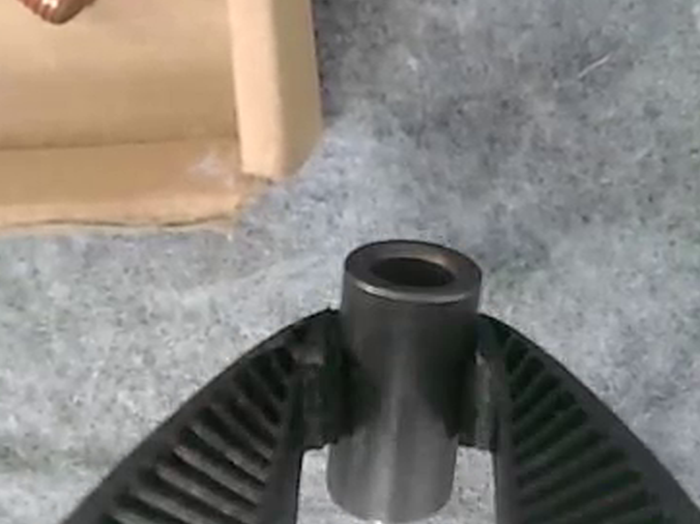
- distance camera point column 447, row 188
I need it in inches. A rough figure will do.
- Somewhere near 6 in.
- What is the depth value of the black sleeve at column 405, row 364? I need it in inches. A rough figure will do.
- It's about 5 in away.
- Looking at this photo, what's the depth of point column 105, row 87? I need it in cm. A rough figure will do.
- It's 15 cm away.
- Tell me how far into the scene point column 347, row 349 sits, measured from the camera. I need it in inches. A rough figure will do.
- It's 5 in away.
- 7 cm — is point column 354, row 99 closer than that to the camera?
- Nope
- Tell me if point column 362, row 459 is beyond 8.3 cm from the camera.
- Yep
